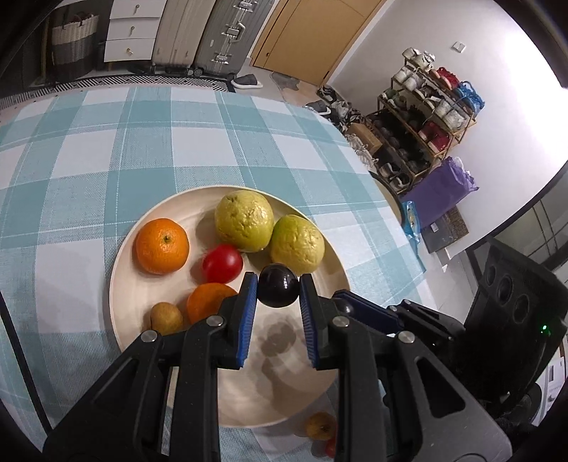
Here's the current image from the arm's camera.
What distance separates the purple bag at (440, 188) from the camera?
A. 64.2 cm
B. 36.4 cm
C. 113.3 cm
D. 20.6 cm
C
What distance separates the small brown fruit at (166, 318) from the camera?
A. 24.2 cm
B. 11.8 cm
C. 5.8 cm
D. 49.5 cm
B
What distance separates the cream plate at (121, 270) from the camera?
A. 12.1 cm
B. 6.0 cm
A
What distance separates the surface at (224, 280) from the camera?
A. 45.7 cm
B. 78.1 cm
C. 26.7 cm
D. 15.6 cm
D
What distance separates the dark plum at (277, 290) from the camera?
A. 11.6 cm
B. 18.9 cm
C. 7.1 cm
A
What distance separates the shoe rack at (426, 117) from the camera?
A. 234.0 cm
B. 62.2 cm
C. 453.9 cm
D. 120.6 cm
D
